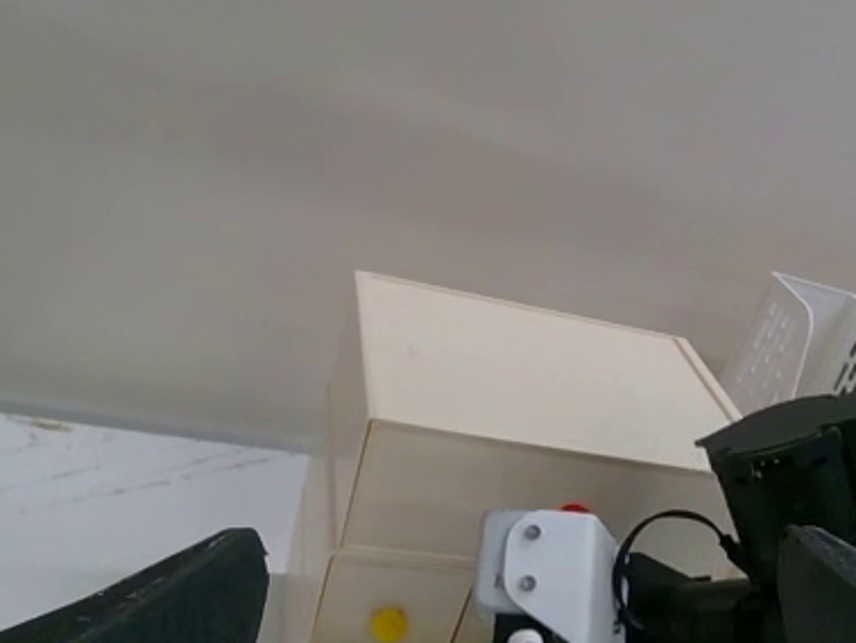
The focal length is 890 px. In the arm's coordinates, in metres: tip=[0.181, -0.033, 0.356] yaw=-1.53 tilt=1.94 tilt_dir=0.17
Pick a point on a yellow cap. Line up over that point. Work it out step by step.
Yellow cap: at (390, 619)
Spot straight below the gripper: below the image
Gap right in the image ≈ -0.008 m
Gap up in the image ≈ 0.238 m
Image right, in the arm's axes = (cos(yaw), sin(yaw)) = (cos(-1.53), sin(-1.53)) = (0.041, -0.999)
Image up, in the arm's axes = (-sin(yaw), cos(yaw)) = (0.999, 0.041)
Move = gap right * image right + gap up * image up = -0.008 * (0.041, -0.999) + 0.238 * (0.999, 0.041) = (0.237, 0.018) m
New position = tip + move = (0.181, -0.033) + (0.237, 0.018) = (0.418, -0.015) m
Length of the move = sqrt(0.237^2 + 0.018^2) = 0.238 m
Lined up before moving (within 0.02 m)? 0.238 >= 0.02, so no
